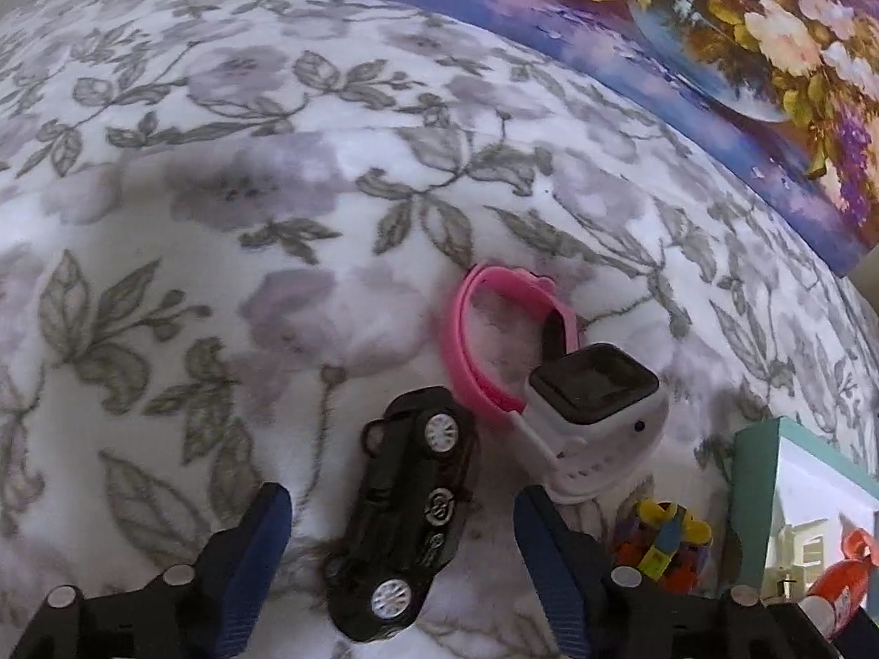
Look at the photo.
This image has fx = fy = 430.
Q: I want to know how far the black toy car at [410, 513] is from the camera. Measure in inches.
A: 4.2 in
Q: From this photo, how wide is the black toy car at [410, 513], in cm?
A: 3.1 cm
